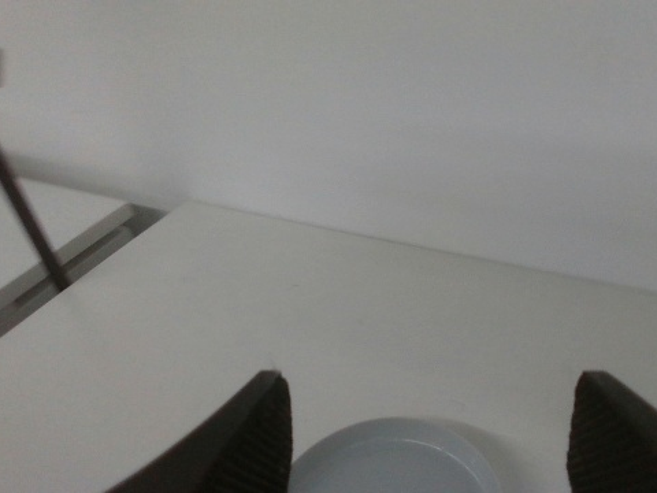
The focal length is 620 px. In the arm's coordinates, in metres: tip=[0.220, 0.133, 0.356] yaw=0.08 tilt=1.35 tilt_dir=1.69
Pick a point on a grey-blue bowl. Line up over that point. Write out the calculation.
Grey-blue bowl: at (393, 459)
Going straight down, the gripper lands: below the picture
Offset right in the picture ≈ -0.068 m
Offset up in the picture ≈ 0.255 m
Picture right, in the arm's axes = (cos(yaw), sin(yaw)) = (cos(0.08), sin(0.08)) = (0.997, 0.080)
Picture up, in the arm's axes = (-sin(yaw), cos(yaw)) = (-0.080, 0.997)
Move = offset right · picture right + offset up · picture up = -0.068 · (0.997, 0.080) + 0.255 · (-0.080, 0.997) = (-0.088, 0.249) m
New position = tip + move = (0.220, 0.133) + (-0.088, 0.249) = (0.132, 0.382) m
Length of the move = √((-0.088)² + 0.249²) = 0.264 m
Lined up before moving (within 0.02 m)? 0.264 ≥ 0.02, so no
